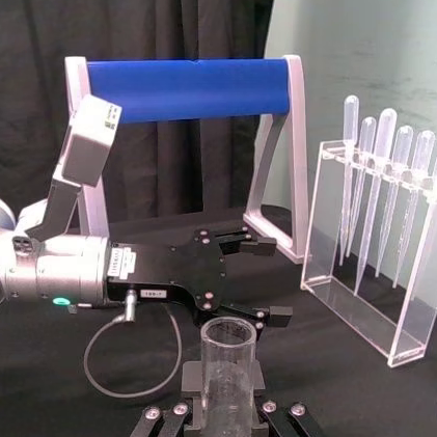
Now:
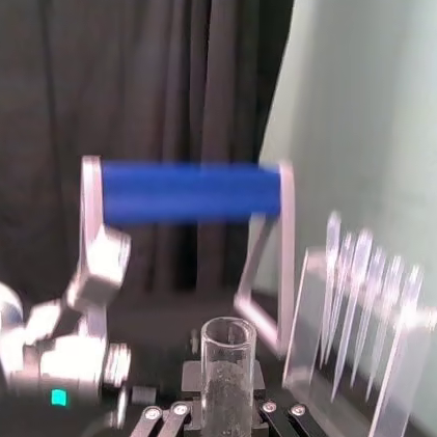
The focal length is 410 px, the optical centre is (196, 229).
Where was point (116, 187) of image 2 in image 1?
[106, 85]
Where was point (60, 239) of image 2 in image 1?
hidden
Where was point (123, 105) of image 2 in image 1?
[109, 24]
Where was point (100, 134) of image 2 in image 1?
hidden
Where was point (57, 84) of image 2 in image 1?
[35, 6]
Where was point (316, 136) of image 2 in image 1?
[321, 42]
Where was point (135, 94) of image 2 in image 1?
[121, 10]
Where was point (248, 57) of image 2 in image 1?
out of view
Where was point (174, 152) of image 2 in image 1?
hidden
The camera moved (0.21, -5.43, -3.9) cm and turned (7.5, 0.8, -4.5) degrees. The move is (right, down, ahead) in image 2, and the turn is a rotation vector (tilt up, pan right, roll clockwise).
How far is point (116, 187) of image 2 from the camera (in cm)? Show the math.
Match in image 1: (106, 85)
Lens distortion: small
Without the rotation = (106, 85) rotated by (-7.5, -0.8, 4.5) degrees = (113, 136)
Disparity in y = 136 - 187 = -51 px
Pixels from centre = 136 - 229 = -93 px
Depth = (focal length · move down - pixels from centre · move ahead) / disparity = (410 · (-5.43) - (-93) · (-3.9)) / (-51) = (-2226.3 - 362.7) / (-51) = -2589 / (-51) = 50.8 cm
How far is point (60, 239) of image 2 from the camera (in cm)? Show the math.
Match in image 1: hidden, so can't triangulate
Depth by eye ≈ 118.8 cm
